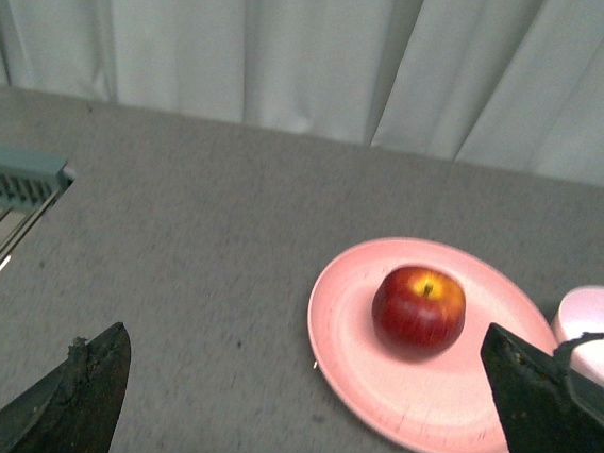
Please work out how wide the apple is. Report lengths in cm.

7.3

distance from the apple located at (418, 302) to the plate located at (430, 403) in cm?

9.2

